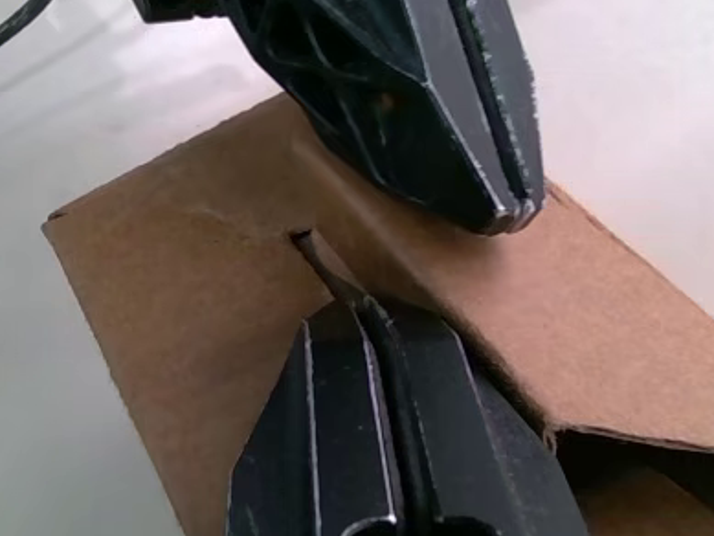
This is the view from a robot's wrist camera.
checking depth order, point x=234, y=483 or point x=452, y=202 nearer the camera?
Point x=234, y=483.

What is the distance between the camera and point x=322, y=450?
Approx. 6.4cm.

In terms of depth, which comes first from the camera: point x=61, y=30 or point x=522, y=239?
Point x=522, y=239.

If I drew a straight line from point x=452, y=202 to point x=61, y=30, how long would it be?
Approx. 20.5cm.

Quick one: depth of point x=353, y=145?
Approx. 10.0cm.

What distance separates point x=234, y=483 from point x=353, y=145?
Approx. 5.1cm.

